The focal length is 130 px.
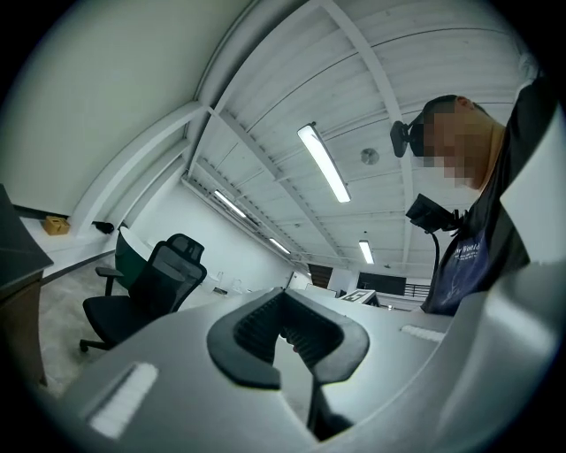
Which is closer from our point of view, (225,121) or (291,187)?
(225,121)

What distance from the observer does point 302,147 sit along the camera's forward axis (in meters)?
1.656

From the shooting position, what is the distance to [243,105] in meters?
1.395

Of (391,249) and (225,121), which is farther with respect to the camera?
(391,249)

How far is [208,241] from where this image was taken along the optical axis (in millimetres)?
4099

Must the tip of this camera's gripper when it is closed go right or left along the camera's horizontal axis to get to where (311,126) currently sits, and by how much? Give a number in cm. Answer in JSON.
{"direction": "right", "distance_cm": 28.5}

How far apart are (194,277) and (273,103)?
1.965 m

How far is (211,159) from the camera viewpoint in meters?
2.669

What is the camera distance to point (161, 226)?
3129 mm

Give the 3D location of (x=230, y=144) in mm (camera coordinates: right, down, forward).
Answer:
(-905, -1440, 2094)

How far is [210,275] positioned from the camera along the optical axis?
3.870 metres

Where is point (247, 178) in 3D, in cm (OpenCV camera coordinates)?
(-73.7, -102.0, 277.0)

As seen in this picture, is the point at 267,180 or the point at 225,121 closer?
the point at 225,121

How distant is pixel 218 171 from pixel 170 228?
91.22 inches

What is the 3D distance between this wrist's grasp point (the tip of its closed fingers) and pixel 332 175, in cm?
162.0

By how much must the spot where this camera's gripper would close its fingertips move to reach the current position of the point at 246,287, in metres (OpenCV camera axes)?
(-1.320, 2.293, 4.585)

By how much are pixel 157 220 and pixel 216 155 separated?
263.8 cm

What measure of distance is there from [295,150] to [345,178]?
813 millimetres

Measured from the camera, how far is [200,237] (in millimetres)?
3950

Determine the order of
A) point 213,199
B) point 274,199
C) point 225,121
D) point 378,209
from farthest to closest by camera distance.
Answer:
1. point 213,199
2. point 274,199
3. point 378,209
4. point 225,121

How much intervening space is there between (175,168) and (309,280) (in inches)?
220.35

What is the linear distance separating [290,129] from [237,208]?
268.1cm

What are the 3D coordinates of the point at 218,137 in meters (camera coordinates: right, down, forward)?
(-1.120, -1.581, 2.030)

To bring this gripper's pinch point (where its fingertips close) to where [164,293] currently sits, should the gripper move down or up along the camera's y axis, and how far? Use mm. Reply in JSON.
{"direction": "down", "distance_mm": 439}

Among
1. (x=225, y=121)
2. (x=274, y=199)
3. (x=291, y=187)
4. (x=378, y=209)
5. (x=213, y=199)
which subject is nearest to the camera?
(x=225, y=121)

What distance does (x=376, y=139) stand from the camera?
1.128m

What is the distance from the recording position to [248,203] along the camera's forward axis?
11.978 feet
